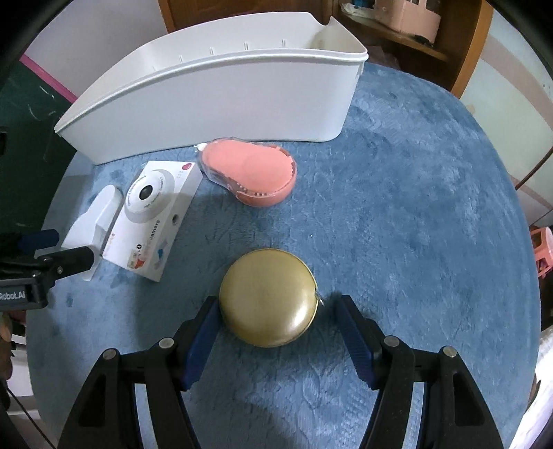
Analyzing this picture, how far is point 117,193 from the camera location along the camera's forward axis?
0.466 feet

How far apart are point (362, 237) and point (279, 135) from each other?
0.331 feet

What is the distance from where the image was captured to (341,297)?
0.360ft

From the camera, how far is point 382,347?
0.070m

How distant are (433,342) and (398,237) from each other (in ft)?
0.249

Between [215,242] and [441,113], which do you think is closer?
[215,242]

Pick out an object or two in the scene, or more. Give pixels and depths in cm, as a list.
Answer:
- white bin (214,103): 12.1 cm
- brass round case (269,296): 10.5 cm

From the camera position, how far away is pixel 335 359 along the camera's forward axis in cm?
10.3

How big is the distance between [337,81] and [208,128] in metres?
0.104

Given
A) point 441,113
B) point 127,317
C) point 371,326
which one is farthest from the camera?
point 441,113

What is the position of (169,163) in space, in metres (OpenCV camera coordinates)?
(-0.083, -0.060, 0.138)

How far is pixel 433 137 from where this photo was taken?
164 mm

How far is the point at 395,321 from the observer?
10.8cm

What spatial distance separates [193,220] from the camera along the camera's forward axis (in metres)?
0.138

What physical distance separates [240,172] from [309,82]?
75 millimetres

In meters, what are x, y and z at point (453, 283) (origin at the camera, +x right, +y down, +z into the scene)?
(0.123, 0.028, 0.113)

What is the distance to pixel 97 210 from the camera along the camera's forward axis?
5.17 inches

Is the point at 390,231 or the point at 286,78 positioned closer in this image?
the point at 286,78
